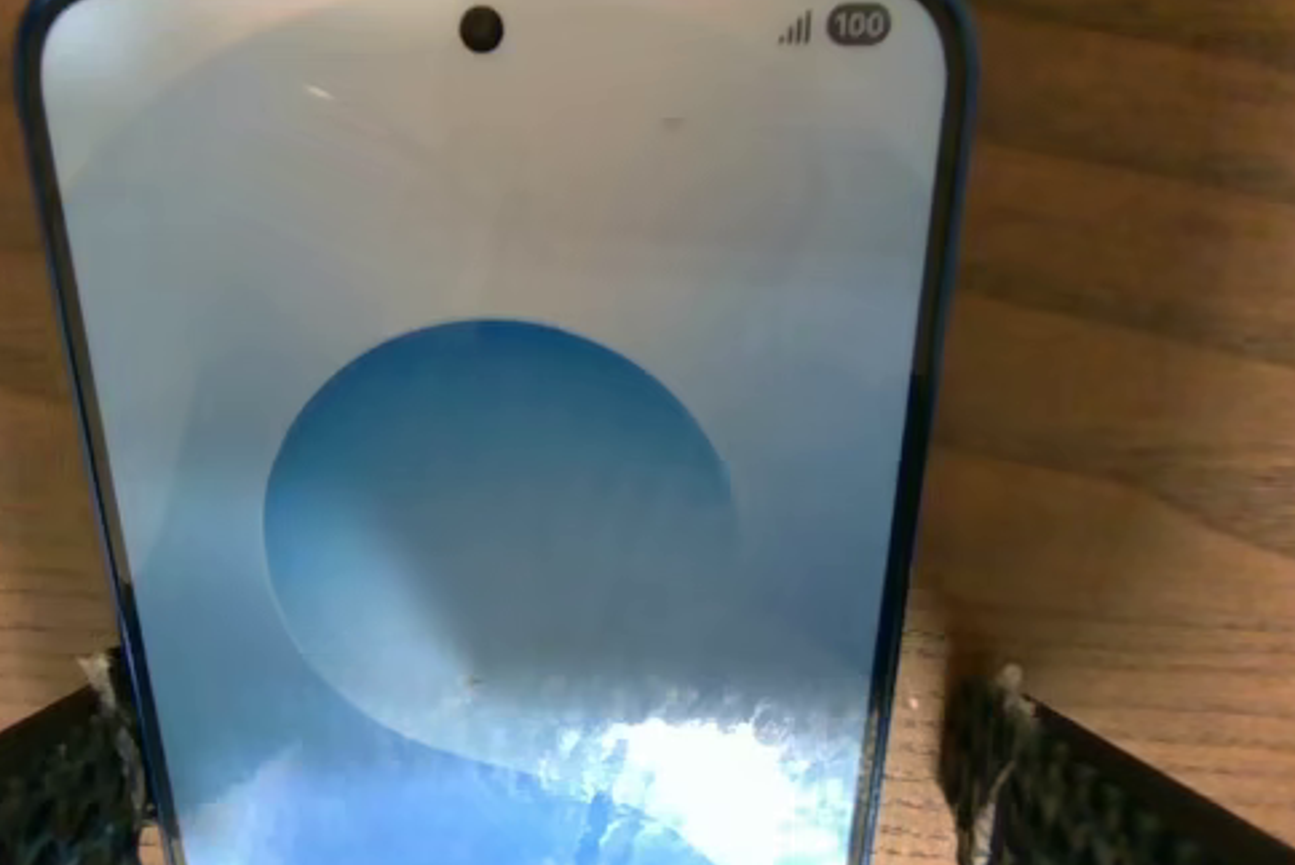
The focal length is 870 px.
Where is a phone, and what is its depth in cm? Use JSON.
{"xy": [501, 215], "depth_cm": 7.7}
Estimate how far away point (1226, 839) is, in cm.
6.4
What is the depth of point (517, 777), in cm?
9.4
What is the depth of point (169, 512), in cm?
8.6
